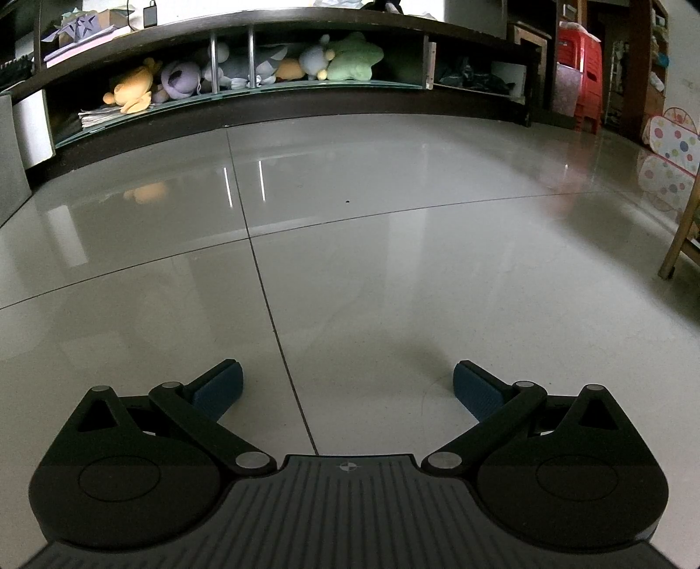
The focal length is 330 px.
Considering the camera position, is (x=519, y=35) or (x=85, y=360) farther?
(x=519, y=35)

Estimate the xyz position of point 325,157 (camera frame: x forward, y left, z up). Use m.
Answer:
(0.467, 0.036, 0.191)

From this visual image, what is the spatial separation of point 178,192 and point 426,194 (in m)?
0.313

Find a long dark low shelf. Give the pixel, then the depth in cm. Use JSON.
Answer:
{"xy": [262, 114], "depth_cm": 72.4}

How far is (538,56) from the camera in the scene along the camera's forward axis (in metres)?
0.835

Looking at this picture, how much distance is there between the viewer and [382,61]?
0.903m

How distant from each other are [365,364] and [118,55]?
2.801ft

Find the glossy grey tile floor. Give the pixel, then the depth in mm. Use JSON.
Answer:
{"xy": [372, 272], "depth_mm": 242}

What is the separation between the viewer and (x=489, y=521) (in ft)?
0.138

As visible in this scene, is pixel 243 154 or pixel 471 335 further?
pixel 243 154

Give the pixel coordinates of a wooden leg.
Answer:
(680, 231)

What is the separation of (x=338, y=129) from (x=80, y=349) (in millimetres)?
600

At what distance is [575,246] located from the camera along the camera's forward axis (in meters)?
0.285

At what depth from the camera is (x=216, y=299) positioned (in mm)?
217

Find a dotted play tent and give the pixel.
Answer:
(672, 140)

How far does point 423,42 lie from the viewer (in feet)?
2.437

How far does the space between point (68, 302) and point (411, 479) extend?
305mm

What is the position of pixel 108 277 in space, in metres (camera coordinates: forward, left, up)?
(0.239, 0.216, 0.008)

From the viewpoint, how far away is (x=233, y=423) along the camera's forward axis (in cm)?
14.2

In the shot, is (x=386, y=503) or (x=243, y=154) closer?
(x=386, y=503)

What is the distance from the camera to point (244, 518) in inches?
1.73
